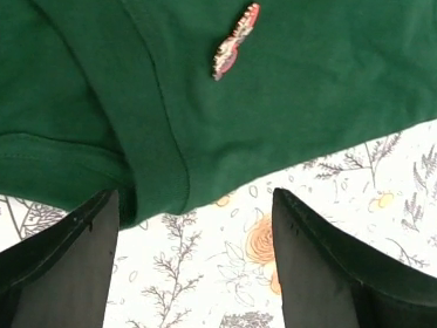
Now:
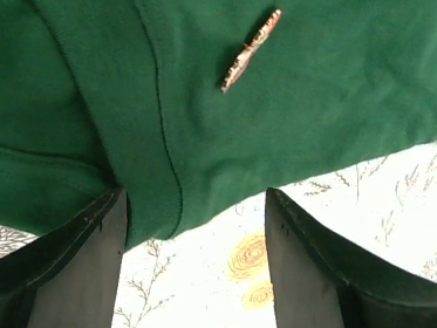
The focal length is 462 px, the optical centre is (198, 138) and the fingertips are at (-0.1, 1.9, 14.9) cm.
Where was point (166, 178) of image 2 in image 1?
[172, 158]
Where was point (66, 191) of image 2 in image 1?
[88, 173]
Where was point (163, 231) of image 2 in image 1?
[173, 206]
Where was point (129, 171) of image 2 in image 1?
[138, 153]
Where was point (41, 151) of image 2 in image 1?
[65, 138]
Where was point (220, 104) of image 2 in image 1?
[217, 92]
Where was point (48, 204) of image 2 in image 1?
[74, 185]
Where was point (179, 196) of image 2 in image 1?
[186, 174]
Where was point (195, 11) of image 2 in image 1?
[177, 10]
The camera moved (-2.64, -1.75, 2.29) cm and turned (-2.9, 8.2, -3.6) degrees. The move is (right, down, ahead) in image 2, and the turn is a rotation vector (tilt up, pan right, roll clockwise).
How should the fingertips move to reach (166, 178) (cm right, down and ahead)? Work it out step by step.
Match in image 1: (172, 158)
Lens distortion: small
Without the rotation = (172, 158) rotated by (2.9, -8.2, 3.6) degrees = (104, 131)
Shift in x = 104 − 166 = -62 px
Pixels from centre = 104 − 198 = -94 px
Depth = (focal length × move right − pixels from centre × move ahead) / shift = (462 × (-2.64) − (-94) × 2.29) / (-62) = (-1219.68 − (-215.26)) / (-62) = -1004.42 / (-62) = 16.2 cm
Right of the camera = (x − centre x) × depth / focal length = (166 − 198) × 16.2 / 462 = -1.1 cm
Down from the camera = (y − centre y) × depth / focal length = (178 − 138) × 16.2 / 462 = 1.4 cm
Offset = (right, down, depth) − fingertips = (-1.1, 1.4, 16.2) − (-0.1, 1.9, 14.9) = (-1.0, -0.5, 1.3) cm
Between the fingers? maybe
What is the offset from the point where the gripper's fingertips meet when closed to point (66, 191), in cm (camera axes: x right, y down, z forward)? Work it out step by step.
Match in image 1: (88, 173)
Lens distortion: small
Without the rotation = (88, 173) rotated by (2.9, -8.2, 3.6) degrees = (14, 141)
Shift in x = 14 − 66 = -52 px
Pixels from centre = 14 − 198 = -184 px
Depth = (focal length × move right − pixels from centre × move ahead) / shift = (462 × (-2.64) − (-184) × 2.29) / (-52) = (-1219.68 − (-421.36)) / (-52) = -798.32 / (-52) = 15.4 cm
Right of the camera = (x − centre x) × depth / focal length = (66 − 198) × 15.4 / 462 = -4.4 cm
Down from the camera = (y − centre y) × depth / focal length = (191 − 138) × 15.4 / 462 = 1.8 cm
Offset = (right, down, depth) − fingertips = (-4.4, 1.8, 15.4) − (-0.1, 1.9, 14.9) = (-4.3, -0.1, 0.5) cm
Between the fingers? maybe
